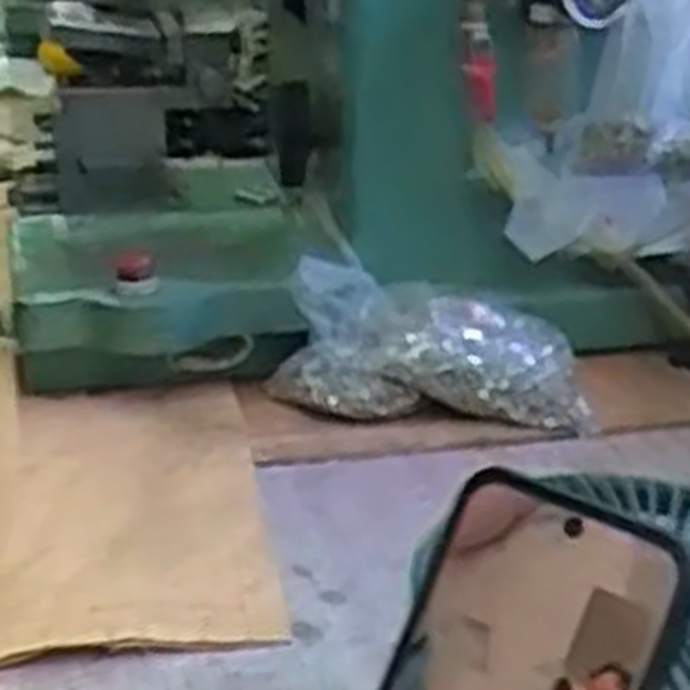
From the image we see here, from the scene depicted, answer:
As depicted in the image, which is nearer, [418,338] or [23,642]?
[23,642]

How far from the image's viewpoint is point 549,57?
0.76 m

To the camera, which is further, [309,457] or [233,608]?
[309,457]

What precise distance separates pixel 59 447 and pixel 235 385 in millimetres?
123

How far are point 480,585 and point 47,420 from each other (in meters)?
0.41

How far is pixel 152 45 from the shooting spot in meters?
0.90

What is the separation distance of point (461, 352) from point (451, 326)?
0.02 meters

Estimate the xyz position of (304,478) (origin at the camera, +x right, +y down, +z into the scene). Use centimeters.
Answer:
(-2.1, 7.0, 70.8)

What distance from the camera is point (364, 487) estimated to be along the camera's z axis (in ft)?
2.33

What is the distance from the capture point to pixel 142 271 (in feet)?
2.44

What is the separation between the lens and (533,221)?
0.78 metres

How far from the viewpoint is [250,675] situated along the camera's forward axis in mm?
553

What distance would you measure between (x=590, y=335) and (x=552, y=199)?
0.409ft

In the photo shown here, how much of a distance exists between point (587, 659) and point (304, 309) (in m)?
0.39

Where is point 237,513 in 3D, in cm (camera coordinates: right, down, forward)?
(-5.1, 8.1, 65.4)

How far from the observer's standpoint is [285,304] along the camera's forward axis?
761mm

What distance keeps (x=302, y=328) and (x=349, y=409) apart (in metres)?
0.06

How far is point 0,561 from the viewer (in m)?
0.62

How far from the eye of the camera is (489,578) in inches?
16.03

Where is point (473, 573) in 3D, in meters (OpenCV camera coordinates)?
(0.039, 0.069, 0.409)
